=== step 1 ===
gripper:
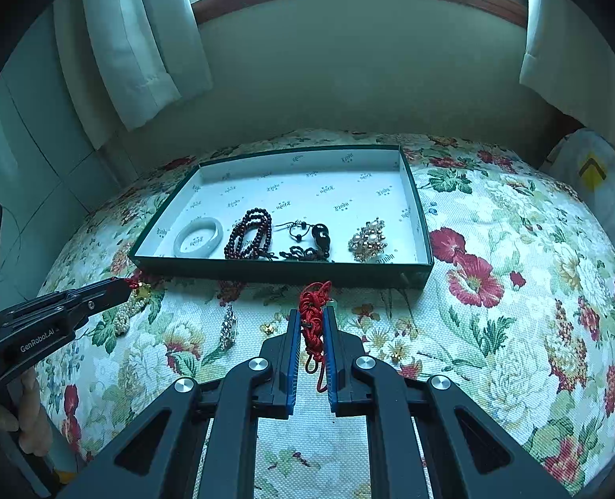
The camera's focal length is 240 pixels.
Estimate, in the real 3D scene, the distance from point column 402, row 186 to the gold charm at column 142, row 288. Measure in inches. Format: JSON {"answer_in": 13.8}
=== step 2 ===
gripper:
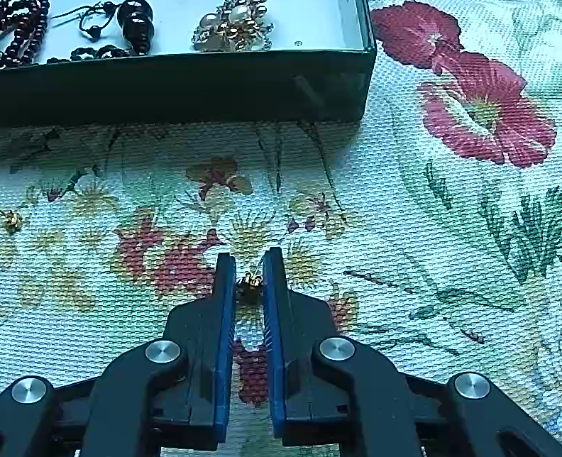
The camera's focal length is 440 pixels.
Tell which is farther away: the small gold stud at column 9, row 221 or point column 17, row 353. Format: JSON {"answer": "small gold stud at column 9, row 221"}
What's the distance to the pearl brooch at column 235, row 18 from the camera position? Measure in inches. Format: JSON {"answer_in": 6.1}
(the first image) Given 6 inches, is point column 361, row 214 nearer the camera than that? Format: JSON {"answer": false}
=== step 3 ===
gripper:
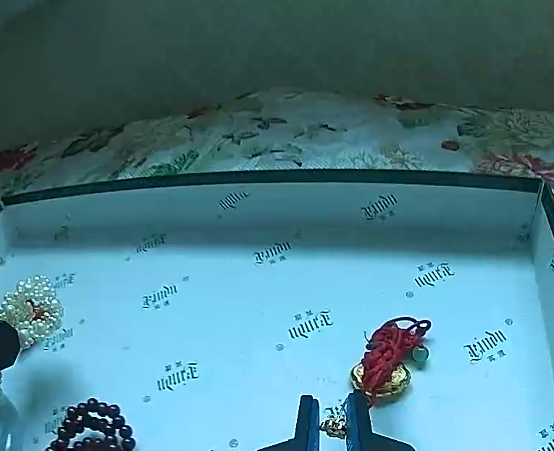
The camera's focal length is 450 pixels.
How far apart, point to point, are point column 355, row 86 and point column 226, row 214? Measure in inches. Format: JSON {"answer_in": 9.8}
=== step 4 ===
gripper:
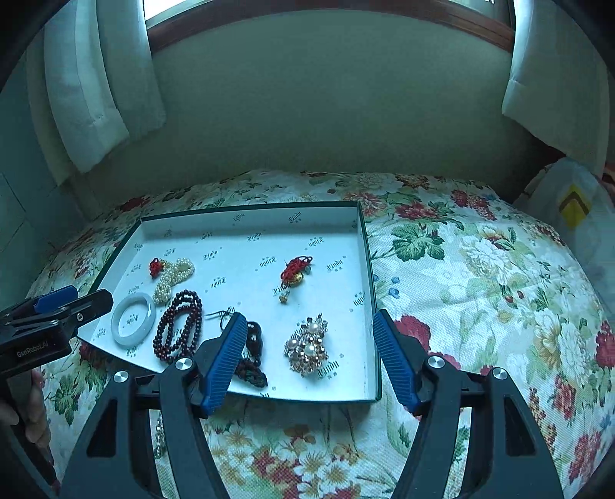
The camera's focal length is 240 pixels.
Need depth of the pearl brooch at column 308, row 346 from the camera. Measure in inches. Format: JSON {"answer_in": 6.5}
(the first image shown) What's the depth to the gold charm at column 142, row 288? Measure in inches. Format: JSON {"answer_in": 9.5}
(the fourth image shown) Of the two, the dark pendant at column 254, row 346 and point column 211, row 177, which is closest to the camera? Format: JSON {"answer": "dark pendant at column 254, row 346"}
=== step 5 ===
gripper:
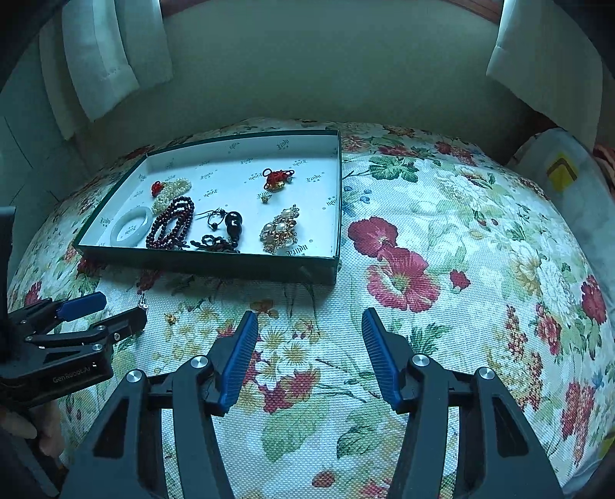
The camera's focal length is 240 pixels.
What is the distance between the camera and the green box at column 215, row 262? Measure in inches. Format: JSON {"answer_in": 6.7}
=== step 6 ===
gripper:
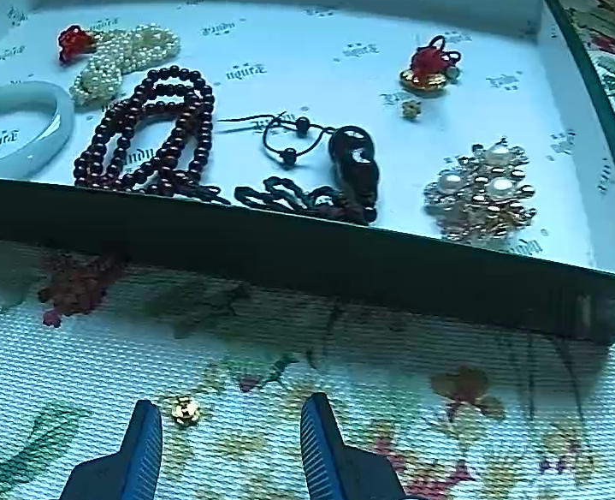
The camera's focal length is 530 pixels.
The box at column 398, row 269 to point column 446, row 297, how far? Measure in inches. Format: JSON {"answer_in": 0.8}
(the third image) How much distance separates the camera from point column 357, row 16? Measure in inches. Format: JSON {"answer_in": 14.9}
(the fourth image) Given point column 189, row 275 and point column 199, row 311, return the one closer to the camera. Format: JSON {"answer": "point column 199, row 311"}
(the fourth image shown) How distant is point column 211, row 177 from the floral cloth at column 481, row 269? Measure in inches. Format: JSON {"answer_in": 20.9}
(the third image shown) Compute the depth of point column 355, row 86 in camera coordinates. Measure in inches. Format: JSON {"answer_in": 16.4}
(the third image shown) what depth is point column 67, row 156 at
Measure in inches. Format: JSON {"answer_in": 16.6}
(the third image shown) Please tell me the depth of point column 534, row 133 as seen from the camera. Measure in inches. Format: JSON {"answer_in": 11.9}
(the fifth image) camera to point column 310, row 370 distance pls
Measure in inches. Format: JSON {"answer_in": 5.5}
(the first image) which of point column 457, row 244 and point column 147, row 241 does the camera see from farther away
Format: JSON {"answer": "point column 147, row 241"}
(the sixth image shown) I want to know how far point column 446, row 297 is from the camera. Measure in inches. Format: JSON {"answer_in": 5.9}
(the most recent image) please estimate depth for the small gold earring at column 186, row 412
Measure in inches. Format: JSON {"answer_in": 5.3}
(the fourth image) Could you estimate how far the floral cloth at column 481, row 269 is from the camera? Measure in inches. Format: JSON {"answer_in": 8.7}
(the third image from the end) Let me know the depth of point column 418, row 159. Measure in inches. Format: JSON {"answer_in": 17.9}
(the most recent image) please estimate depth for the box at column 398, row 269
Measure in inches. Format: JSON {"answer_in": 5.6}
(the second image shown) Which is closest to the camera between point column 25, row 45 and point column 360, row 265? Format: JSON {"answer": "point column 360, row 265"}
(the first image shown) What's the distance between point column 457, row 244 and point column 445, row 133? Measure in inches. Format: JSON {"answer_in": 15.7}
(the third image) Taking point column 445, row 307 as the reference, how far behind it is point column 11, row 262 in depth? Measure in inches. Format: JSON {"answer_in": 3.6}
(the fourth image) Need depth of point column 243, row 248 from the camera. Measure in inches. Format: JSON {"answer_in": 10.8}
